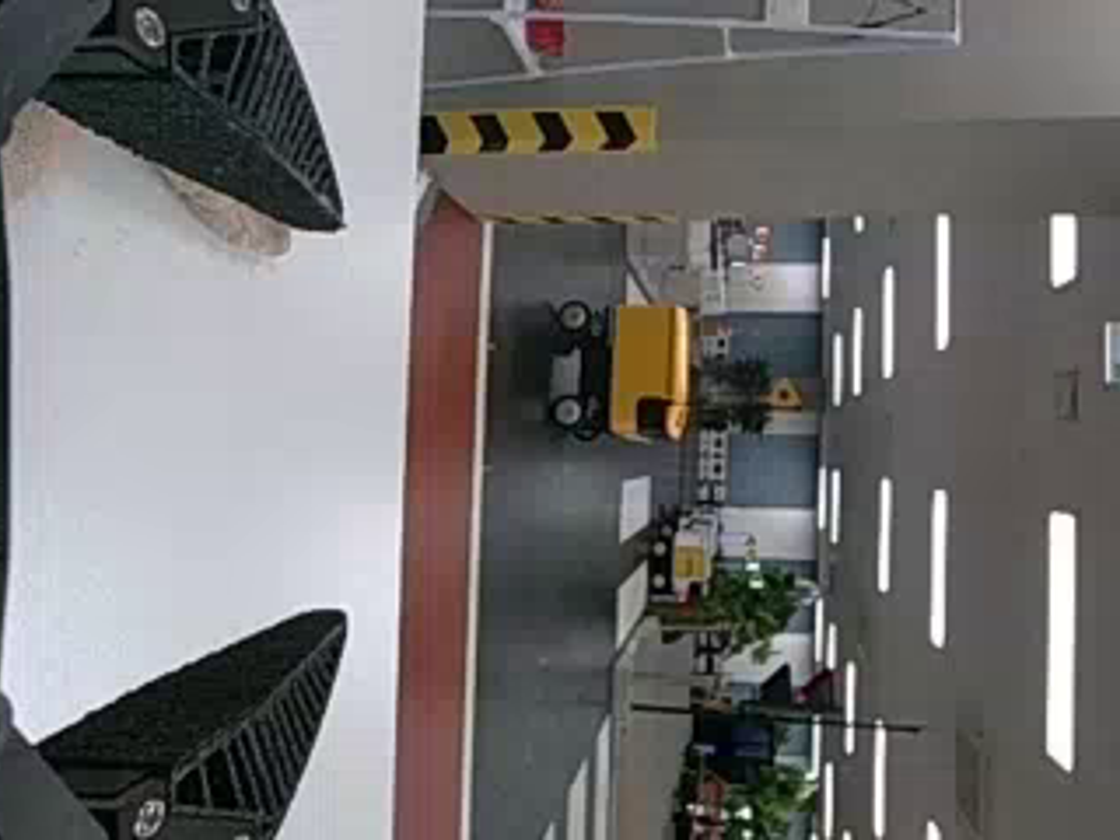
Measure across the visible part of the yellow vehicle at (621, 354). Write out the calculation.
True size ≈ 72.0 cm
Opposite edges: (618, 437), (624, 307)
Size in the image = √((624 − 618)² + (437 − 307)²) = 130 px
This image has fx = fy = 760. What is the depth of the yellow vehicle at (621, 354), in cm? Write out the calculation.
Distance from the camera = focal length × true size ÷ size in the image = 760 × 72.0 ÷ 130 = 420.9 cm
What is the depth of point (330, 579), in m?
0.510
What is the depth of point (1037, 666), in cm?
415.8
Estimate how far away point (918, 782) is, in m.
6.622
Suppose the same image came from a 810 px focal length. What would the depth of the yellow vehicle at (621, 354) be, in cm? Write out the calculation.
Distance from the camera = focal length × true size ÷ size in the image = 810 × 72.0 ÷ 130 = 448.6 cm
